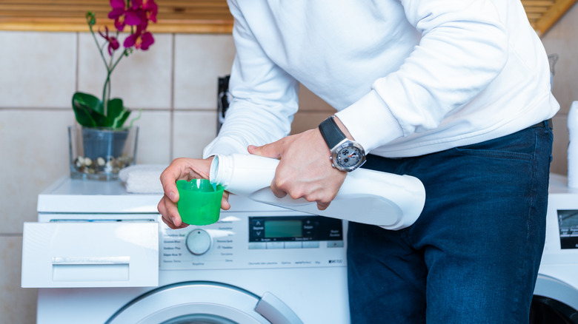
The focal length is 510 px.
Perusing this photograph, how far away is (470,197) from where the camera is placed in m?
0.69

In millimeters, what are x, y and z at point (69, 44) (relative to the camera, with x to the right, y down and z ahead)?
(-626, -335, 1438)

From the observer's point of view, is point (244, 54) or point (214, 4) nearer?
point (244, 54)

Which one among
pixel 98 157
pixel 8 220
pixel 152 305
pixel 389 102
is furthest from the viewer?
pixel 8 220

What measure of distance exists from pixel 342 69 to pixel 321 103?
0.75m

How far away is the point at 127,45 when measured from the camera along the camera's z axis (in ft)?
4.04

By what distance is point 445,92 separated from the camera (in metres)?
0.57

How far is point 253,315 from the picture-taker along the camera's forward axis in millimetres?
927

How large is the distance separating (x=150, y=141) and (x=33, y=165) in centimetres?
35

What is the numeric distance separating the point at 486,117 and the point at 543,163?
0.10 m

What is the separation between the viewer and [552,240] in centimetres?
96

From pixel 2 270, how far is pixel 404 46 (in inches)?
53.7

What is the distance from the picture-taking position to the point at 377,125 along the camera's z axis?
585mm

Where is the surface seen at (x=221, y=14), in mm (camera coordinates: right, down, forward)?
(-191, -416, 1422)

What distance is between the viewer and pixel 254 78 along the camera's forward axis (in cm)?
92

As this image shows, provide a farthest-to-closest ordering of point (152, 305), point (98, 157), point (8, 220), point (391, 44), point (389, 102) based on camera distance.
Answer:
1. point (8, 220)
2. point (98, 157)
3. point (152, 305)
4. point (391, 44)
5. point (389, 102)

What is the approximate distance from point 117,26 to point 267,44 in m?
0.54

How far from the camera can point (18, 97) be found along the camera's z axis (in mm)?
1447

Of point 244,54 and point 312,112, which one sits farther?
point 312,112

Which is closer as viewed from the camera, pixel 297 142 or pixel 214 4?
pixel 297 142

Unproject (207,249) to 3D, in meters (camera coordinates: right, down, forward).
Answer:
(-0.15, 0.16, 0.93)

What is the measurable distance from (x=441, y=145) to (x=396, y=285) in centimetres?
26

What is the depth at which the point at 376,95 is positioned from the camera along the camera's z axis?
59 cm
